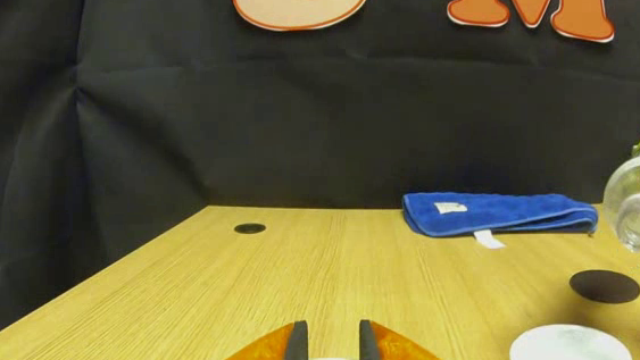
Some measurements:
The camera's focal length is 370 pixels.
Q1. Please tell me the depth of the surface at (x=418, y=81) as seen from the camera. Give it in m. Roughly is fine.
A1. 0.63 meters

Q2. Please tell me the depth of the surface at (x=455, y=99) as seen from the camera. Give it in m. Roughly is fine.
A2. 0.63 meters

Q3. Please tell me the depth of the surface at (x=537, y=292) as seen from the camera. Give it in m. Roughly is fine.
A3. 0.35 meters

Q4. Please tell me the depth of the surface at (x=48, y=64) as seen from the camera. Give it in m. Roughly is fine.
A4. 0.52 meters

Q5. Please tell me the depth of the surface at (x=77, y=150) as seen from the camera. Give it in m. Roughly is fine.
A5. 0.64 meters

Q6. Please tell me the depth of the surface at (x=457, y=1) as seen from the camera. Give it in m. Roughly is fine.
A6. 0.57 meters

